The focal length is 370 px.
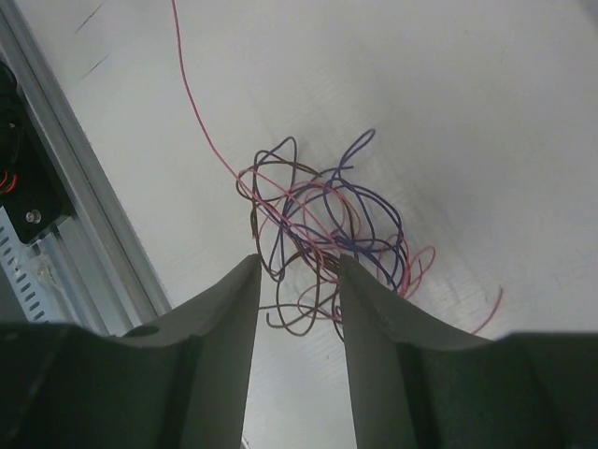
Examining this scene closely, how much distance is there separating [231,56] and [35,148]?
0.697ft

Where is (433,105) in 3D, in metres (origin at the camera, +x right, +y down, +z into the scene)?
(0.092, -0.082, 0.249)

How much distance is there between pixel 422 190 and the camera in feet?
0.832

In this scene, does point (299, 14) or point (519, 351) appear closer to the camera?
point (519, 351)

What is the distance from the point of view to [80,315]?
35.1 centimetres

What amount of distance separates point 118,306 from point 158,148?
15.3cm

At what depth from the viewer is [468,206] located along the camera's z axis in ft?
0.803

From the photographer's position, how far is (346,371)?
0.276 meters

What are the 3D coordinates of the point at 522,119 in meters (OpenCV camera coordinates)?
(0.145, -0.068, 0.233)

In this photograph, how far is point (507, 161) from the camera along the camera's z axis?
0.237 m

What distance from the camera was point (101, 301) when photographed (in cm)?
34.3

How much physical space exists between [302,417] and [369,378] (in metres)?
0.228

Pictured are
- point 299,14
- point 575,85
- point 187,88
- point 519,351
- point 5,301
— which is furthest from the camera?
point 5,301

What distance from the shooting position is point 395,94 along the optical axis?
0.840 ft

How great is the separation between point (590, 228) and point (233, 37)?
0.289 metres

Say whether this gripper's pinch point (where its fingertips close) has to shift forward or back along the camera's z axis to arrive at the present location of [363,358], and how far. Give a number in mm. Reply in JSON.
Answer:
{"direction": "back", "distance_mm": 48}

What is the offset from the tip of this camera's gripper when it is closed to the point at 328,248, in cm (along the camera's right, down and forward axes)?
(2.3, 0.0, 12.5)

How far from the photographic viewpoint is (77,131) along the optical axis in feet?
1.128

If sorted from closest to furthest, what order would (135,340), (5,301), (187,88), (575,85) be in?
(135,340) < (575,85) < (187,88) < (5,301)

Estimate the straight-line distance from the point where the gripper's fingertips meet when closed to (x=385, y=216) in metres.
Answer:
0.131

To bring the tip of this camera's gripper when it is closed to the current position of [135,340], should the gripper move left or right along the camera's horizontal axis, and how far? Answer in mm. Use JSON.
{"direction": "left", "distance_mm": 28}

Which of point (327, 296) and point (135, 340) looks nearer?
point (135, 340)

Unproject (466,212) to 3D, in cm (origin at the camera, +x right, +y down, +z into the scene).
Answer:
(11.4, -0.8, 24.5)

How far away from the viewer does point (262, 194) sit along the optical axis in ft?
0.949

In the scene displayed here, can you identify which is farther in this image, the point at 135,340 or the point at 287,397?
the point at 287,397

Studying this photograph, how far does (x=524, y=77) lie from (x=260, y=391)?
0.987 feet

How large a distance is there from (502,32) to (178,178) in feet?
0.861
